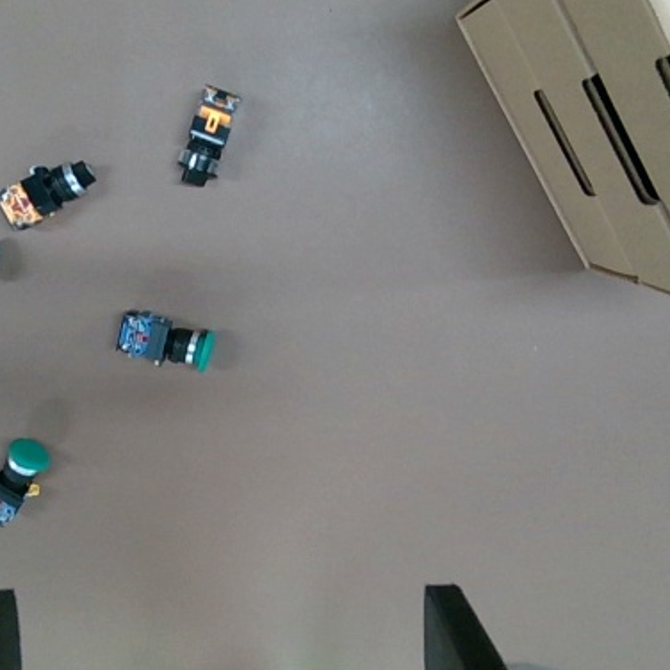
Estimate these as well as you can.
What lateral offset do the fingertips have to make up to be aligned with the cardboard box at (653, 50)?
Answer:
The left/right displacement of the cardboard box at (653, 50) relative to the tool tip is 20.3 cm to the right.
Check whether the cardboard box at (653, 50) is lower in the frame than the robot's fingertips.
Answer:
No.
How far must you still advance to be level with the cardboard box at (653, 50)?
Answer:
The cardboard box at (653, 50) lies ahead of the gripper tips, along the gripper axis, by 19.4 cm.
